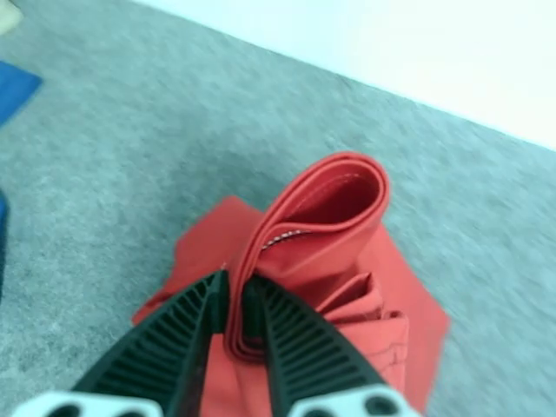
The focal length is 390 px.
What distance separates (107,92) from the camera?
0.386 meters

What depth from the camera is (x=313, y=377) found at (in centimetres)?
8.3

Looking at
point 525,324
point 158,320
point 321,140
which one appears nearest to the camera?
point 158,320

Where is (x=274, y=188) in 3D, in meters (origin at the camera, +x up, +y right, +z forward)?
(0.013, 0.002, 0.317)

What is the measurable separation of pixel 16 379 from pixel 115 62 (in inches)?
11.73

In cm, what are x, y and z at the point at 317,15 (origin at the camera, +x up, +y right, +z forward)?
(16.5, 3.9, 34.5)

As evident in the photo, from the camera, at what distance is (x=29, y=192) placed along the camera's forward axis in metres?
0.335

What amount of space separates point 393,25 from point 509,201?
0.161 m

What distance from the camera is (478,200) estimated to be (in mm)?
295

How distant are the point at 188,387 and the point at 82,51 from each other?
1.391ft

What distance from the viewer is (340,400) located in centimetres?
7.2

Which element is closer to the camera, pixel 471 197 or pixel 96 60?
pixel 471 197

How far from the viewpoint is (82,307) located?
28.6 cm

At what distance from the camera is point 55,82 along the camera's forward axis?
0.395m

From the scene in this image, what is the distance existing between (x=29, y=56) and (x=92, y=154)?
162mm

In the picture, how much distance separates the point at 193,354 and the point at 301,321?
0.092 ft

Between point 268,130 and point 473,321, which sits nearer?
point 473,321

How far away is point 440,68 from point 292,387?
1.013 feet

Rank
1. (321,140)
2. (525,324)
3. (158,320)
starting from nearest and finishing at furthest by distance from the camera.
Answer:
(158,320) → (525,324) → (321,140)

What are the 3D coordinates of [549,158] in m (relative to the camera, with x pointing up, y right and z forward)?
(0.036, 0.213, 0.305)

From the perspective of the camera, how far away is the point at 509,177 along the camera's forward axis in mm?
301

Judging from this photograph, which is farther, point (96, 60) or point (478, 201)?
point (96, 60)

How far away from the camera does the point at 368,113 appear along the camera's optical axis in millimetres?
345
